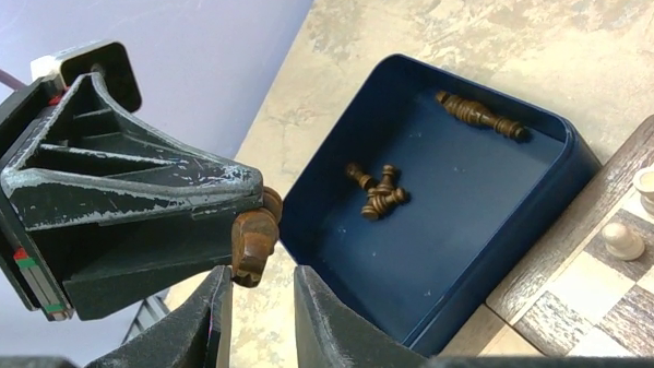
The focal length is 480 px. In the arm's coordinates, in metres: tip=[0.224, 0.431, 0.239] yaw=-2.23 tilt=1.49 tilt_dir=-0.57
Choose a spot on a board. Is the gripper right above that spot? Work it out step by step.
Board: at (591, 304)
Where the gripper would land: (262, 275)
Error right in the image ≈ 0.043 m
Error up in the image ≈ 0.032 m (measured parallel to the ground, though from here the point appears below the landing spot)
Image right, in the arm's axes = (cos(yaw), sin(yaw)) = (cos(-2.23), sin(-2.23)) = (-0.612, -0.790)
Image up, in the arm's axes = (-sin(yaw), cos(yaw)) = (0.790, -0.612)
Move = error right × image right + error up × image up = 0.043 × (-0.612, -0.790) + 0.032 × (0.790, -0.612) = (-0.001, -0.054) m
New position = tip + move = (0.224, 0.431) + (-0.001, -0.054) = (0.223, 0.377) m
Distance to move = √((-0.001)² + (-0.054)²) = 0.054 m
Lined up (within 0.02 m)? 0.054 ≥ 0.02, so no
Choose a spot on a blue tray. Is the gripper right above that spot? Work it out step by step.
Blue tray: at (411, 268)
Where the gripper would land: (262, 275)
Error right in the image ≈ -0.069 m (measured parallel to the ground, though from here the point appears right of the landing spot)
Error up in the image ≈ 0.104 m
Image right, in the arm's axes = (cos(yaw), sin(yaw)) = (cos(-2.23), sin(-2.23)) = (-0.612, -0.790)
Image up, in the arm's axes = (-sin(yaw), cos(yaw)) = (0.790, -0.612)
Move = error right × image right + error up × image up = -0.069 × (-0.612, -0.790) + 0.104 × (0.790, -0.612) = (0.124, -0.009) m
New position = tip + move = (0.224, 0.431) + (0.124, -0.009) = (0.348, 0.422) m
Distance to move = √(0.124² + (-0.009)²) = 0.124 m
Lined up (within 0.02 m)? 0.124 ≥ 0.02, so no
